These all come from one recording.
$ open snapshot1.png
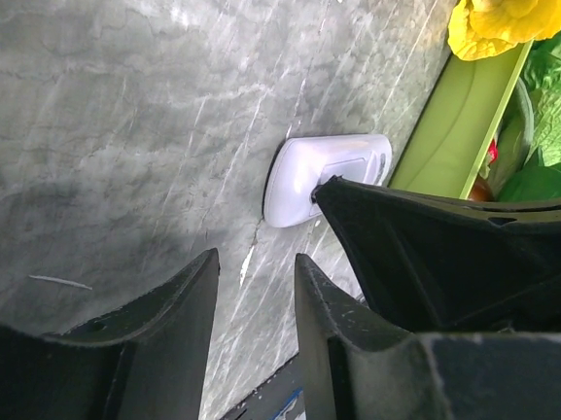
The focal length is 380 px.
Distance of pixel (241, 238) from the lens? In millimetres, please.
184
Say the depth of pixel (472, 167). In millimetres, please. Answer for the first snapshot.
381
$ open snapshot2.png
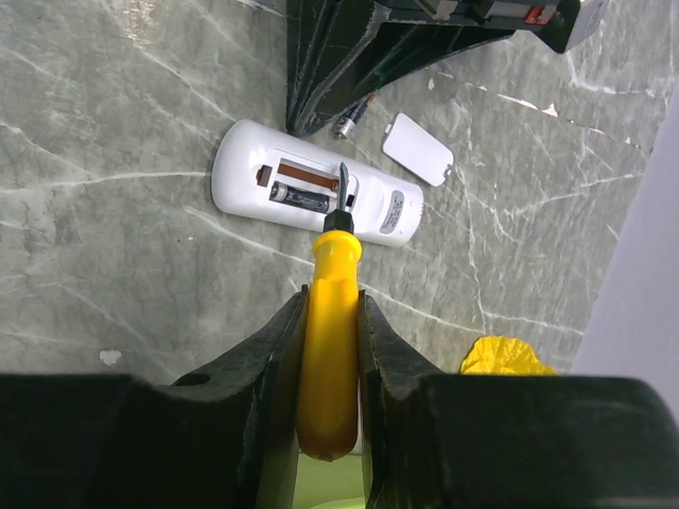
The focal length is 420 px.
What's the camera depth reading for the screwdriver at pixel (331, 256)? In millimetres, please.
151
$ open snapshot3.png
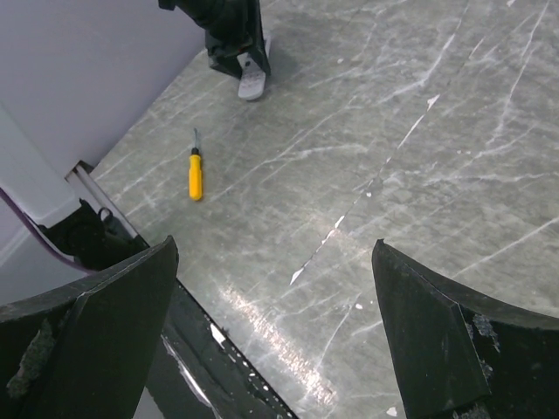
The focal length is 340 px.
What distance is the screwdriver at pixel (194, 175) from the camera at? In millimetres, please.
559
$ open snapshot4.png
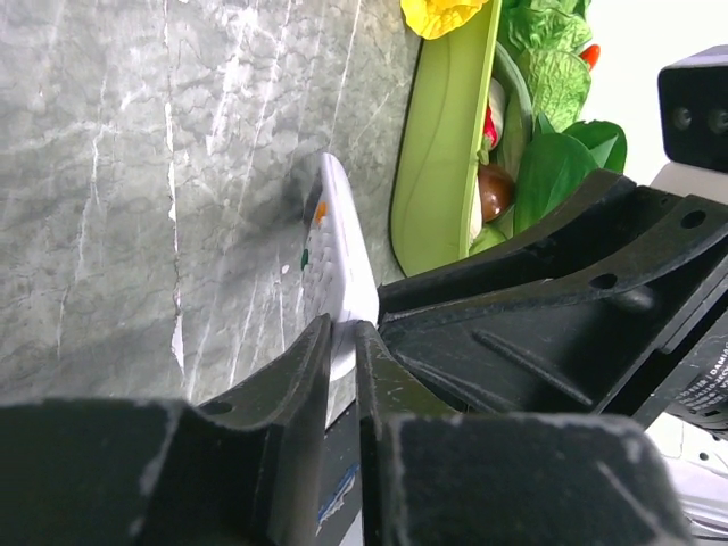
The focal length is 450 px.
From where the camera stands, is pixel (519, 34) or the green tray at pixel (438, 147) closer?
green tray at pixel (438, 147)
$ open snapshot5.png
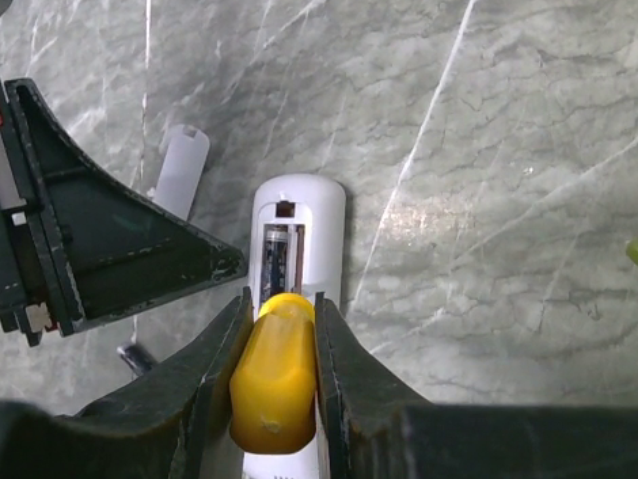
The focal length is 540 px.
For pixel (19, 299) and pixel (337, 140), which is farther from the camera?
pixel (337, 140)
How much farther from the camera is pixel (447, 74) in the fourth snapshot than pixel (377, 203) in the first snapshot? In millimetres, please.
263
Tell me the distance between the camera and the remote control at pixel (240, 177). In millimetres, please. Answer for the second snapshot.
194
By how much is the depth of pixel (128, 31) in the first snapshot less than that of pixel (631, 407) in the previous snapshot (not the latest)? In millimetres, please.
62
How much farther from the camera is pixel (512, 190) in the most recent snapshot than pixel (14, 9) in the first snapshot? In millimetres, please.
147
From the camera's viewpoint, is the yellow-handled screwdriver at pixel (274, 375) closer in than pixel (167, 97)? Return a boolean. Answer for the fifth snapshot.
true
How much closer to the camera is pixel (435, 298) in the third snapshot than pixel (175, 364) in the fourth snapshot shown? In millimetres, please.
101
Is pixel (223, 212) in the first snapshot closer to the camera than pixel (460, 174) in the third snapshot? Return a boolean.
true
